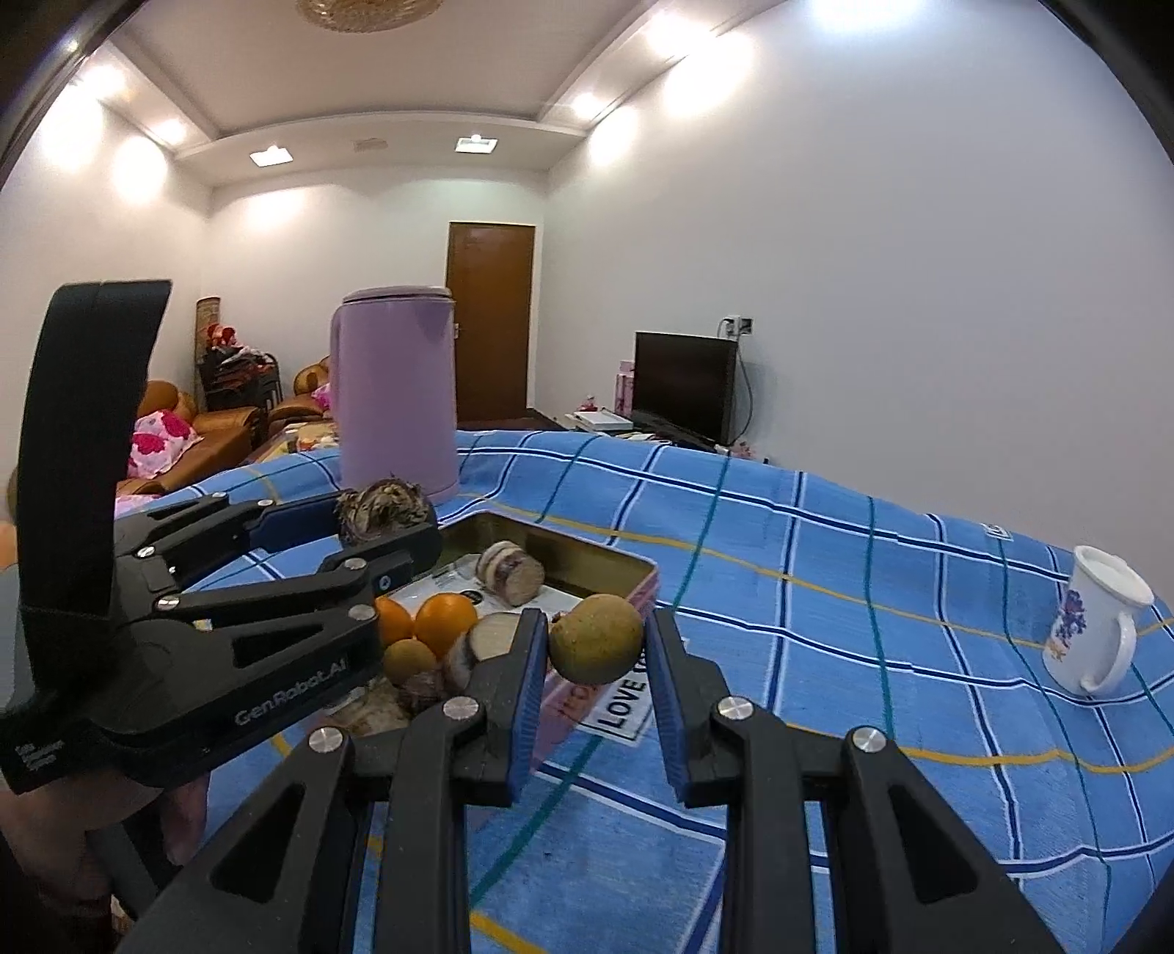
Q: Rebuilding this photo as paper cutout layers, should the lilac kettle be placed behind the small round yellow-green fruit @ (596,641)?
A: yes
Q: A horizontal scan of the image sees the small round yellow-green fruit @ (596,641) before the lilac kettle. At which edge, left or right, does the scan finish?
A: left
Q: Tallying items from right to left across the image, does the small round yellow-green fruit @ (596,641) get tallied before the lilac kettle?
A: yes
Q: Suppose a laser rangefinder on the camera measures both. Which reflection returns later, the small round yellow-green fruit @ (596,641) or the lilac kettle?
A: the lilac kettle
